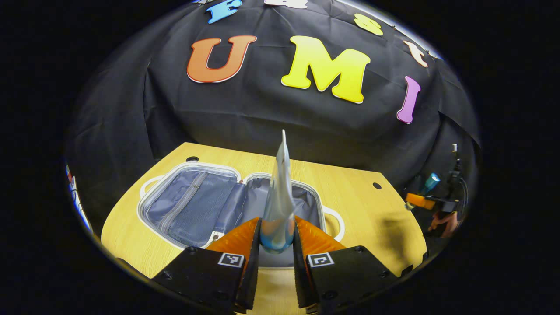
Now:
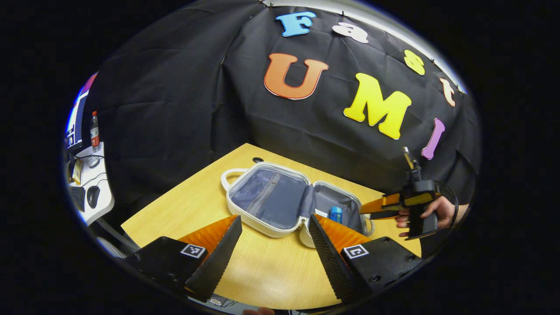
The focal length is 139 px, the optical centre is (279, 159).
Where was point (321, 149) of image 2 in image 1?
[264, 132]
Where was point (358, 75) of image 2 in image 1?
[293, 38]
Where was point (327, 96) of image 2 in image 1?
[259, 69]
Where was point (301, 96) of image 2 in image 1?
[228, 76]
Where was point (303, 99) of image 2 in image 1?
[231, 79]
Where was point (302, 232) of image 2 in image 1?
hidden
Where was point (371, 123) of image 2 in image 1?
[320, 88]
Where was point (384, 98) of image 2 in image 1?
[332, 57]
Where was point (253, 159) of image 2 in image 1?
[188, 159]
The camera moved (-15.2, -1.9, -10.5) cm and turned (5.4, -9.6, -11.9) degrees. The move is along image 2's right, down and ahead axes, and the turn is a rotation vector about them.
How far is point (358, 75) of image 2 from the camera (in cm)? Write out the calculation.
In image 1: (293, 38)
Lens distortion: too large to triangulate
Depth by eye ≈ 44.6 cm
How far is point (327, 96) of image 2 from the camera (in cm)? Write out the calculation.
In image 1: (259, 69)
Lens distortion: too large to triangulate
Depth by eye ≈ 53.6 cm
